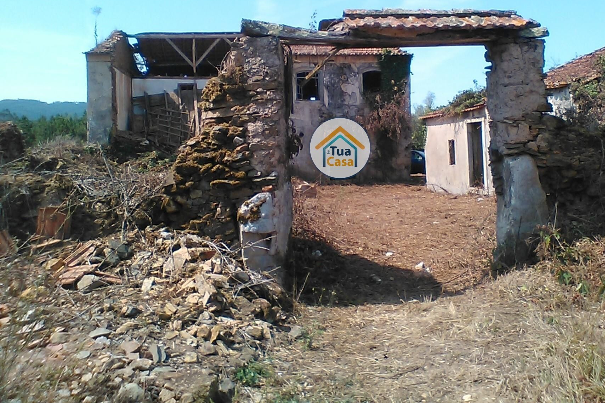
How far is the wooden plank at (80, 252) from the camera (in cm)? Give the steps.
Edges: (66, 266), (96, 242)
True size: about 40.6 cm
Size in pixels = sqrt((96 - 66)^2 + (266 - 242)^2) = 38 px
Focal length: about 520 px
Distance from the camera = focal length * true size / size in pixels = 520 * 40.6 / 38 = 555.6 cm
